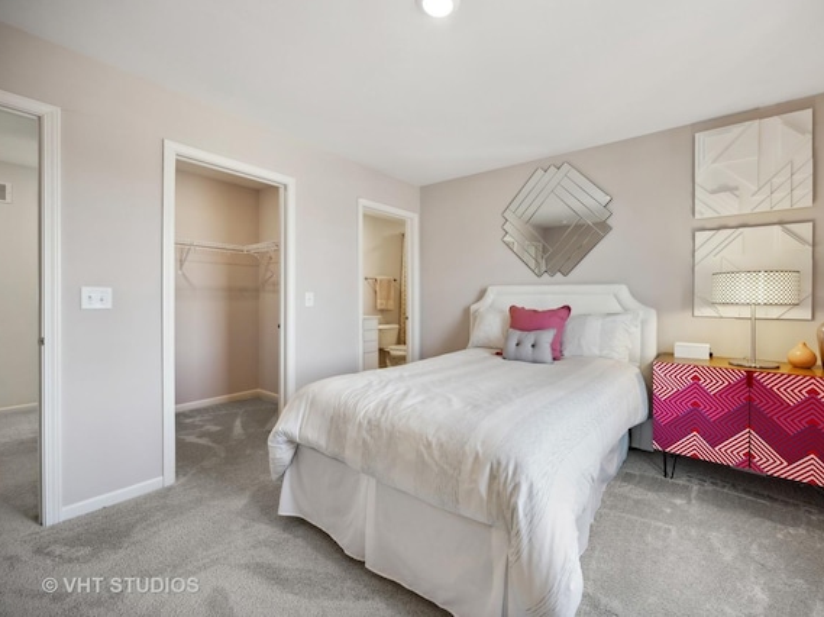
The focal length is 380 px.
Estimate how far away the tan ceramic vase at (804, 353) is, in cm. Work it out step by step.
Edges: (787, 357), (817, 357)
Actual size ≈ 17.7 cm
Apparent size = 817 − 787 = 30 px
Depth = focal length × actual size / apparent size = 380 × 17.7 / 30 = 224.2 cm
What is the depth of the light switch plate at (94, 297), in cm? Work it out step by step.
Edges: (80, 297), (112, 297)
Actual size ≈ 17.8 cm
Apparent size = 112 − 80 = 32 px
Depth = focal length × actual size / apparent size = 380 × 17.8 / 32 = 211.4 cm
